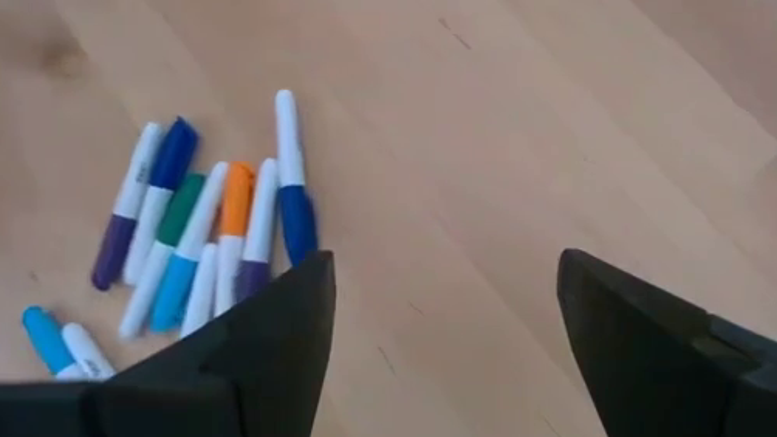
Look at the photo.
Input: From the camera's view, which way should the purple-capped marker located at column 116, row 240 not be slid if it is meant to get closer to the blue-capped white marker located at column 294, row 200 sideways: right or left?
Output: Left
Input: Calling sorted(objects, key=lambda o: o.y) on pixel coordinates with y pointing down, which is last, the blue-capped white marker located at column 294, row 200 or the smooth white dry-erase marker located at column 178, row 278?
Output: The smooth white dry-erase marker
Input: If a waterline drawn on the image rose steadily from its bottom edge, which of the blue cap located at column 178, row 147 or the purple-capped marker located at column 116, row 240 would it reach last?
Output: The blue cap
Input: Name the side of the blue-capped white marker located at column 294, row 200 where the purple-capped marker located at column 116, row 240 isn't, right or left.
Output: Right
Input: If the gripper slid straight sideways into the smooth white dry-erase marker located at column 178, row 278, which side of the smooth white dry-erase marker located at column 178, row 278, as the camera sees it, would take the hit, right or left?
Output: Right
